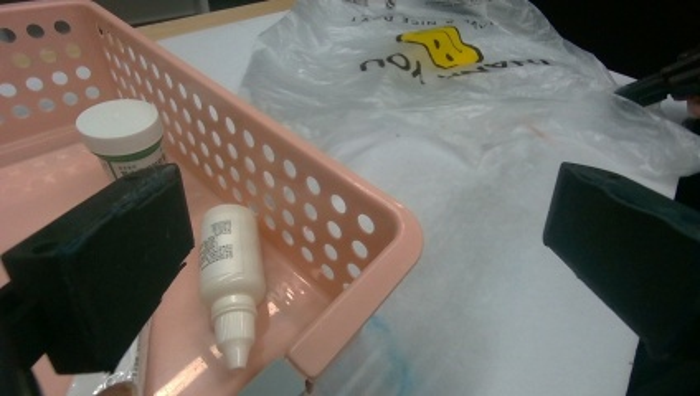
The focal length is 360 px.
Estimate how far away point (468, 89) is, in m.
0.379
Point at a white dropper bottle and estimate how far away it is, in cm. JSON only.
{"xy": [231, 286], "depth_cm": 15.8}
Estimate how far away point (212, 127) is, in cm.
19.4
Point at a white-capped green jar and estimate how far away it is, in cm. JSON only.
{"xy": [119, 127], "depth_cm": 19.0}
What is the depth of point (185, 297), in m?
0.183
